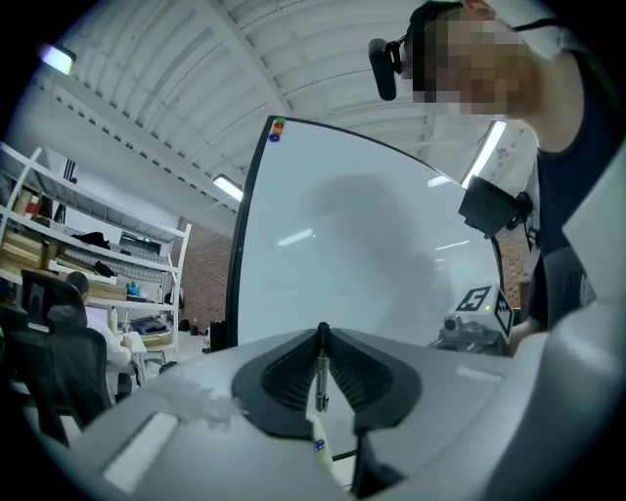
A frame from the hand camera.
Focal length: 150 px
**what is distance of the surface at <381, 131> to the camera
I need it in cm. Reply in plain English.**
Around 129.8 centimetres.

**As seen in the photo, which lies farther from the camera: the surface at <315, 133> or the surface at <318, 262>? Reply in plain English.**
That would be the surface at <315, 133>.

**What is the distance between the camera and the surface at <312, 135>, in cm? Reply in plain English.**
Estimated at 35.4 centimetres.

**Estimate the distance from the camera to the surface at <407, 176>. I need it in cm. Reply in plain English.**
It's about 41.0 centimetres away.

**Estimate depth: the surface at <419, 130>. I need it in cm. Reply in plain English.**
It's about 119.1 centimetres away.

